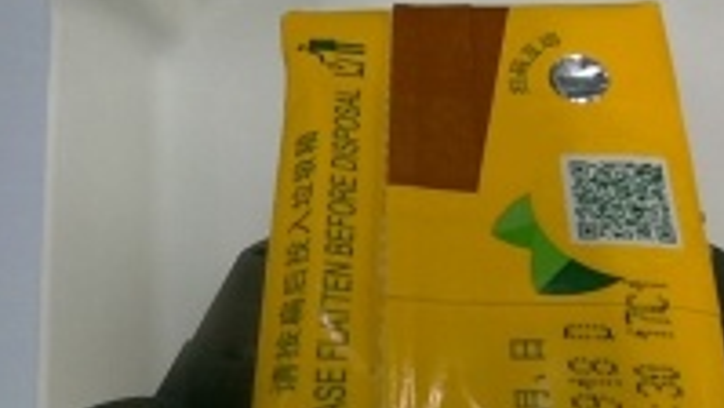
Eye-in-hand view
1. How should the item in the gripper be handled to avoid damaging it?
It should be held with gentle, even pressure so that its thin walls are not crushed.
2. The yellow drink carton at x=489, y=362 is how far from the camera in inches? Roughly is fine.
3 inches.
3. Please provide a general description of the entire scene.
A yellow carton with a brown patch, a green leaf-like design, a QR code and a round silver foil spot fills much of the view. Dark gripper parts are visible beside its lower portion. The background is a plain, pale surface with a bluish-grey strip along the left edge.
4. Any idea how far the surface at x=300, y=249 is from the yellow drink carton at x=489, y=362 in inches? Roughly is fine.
1 inch.
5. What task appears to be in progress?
Gripping or moving a drink carton
